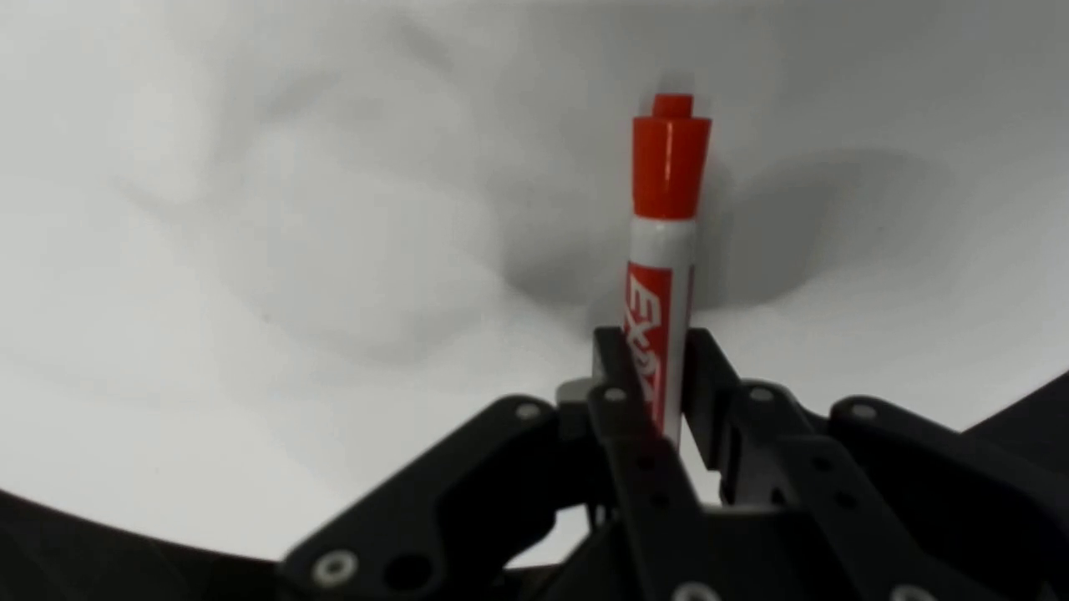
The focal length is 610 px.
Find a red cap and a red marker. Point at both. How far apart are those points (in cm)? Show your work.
Red cap: at (671, 168), depth ~ 14.5 cm
Red marker: at (662, 243), depth ~ 15.1 cm
Offset in the image plane ~ 1.7 cm
Depth offset = 15.1 - 14.5 = 0.6 cm
Total distance = sqrt(offset in the image plane**2 + depth offset**2) = sqrt(1.7**2 + 0.6**2) = 1.8 cm
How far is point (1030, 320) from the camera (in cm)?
18.1
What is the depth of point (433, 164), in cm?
16.8
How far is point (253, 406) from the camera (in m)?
0.203
